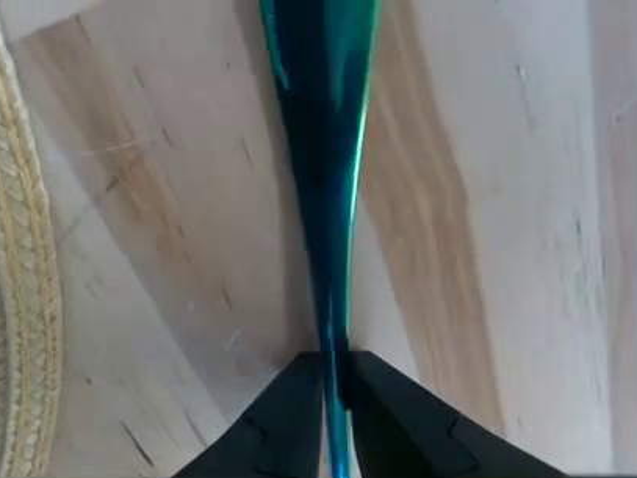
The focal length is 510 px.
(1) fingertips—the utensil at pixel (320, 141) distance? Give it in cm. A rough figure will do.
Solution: 5
